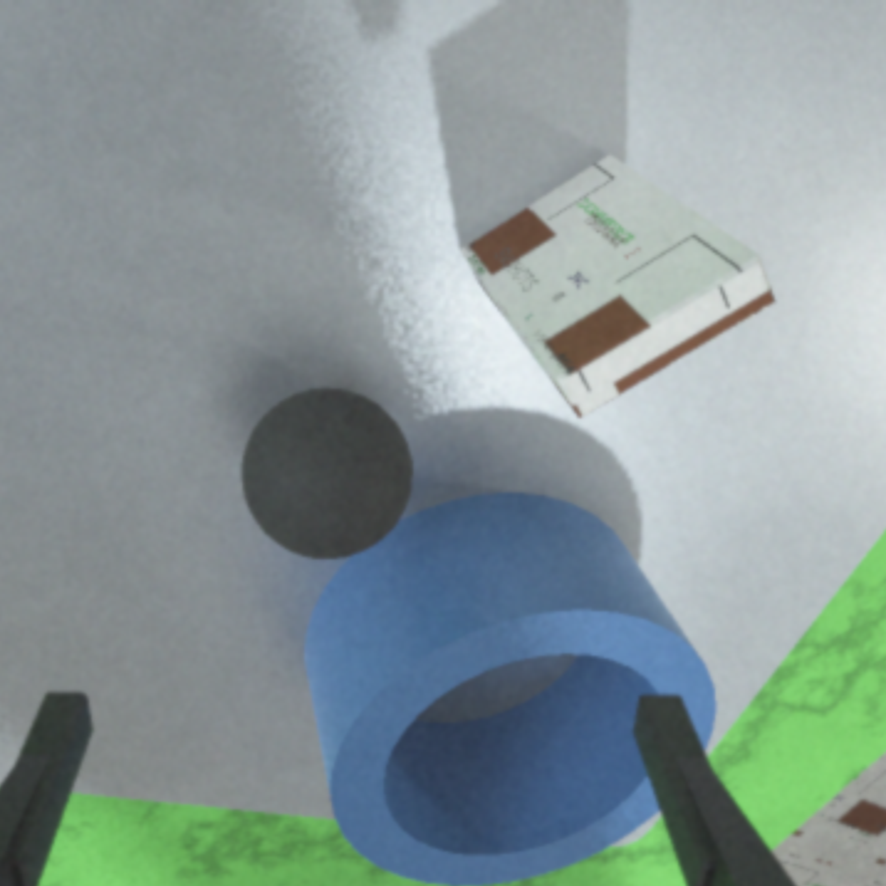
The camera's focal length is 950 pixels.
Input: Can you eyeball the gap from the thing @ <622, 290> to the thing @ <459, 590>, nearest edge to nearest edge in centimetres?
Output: 6.1 centimeters
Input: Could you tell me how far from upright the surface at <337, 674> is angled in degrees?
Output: 0 deg
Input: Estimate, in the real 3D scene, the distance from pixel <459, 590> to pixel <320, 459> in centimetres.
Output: 5.3 centimeters
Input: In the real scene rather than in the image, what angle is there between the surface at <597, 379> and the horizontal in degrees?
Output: 0 deg
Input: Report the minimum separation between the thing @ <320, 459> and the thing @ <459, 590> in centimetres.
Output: 1.9 centimeters
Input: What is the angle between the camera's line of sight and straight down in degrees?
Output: 36 deg
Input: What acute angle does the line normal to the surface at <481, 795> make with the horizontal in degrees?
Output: 0 deg
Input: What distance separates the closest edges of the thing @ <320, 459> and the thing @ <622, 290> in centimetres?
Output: 3.4 centimeters
